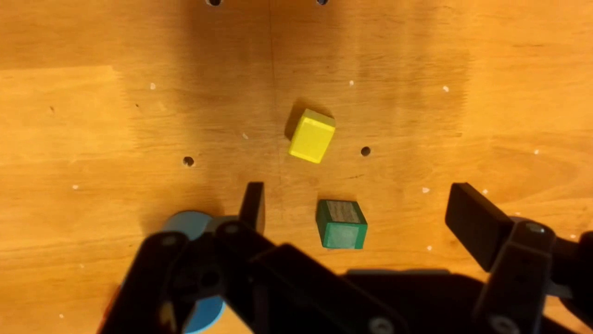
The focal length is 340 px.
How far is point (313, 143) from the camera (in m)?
0.27
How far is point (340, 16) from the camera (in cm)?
25.6
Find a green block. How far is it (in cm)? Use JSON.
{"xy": [343, 225], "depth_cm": 28.0}
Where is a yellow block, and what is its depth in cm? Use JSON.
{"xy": [312, 137], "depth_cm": 26.3}
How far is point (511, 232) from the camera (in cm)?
11.6
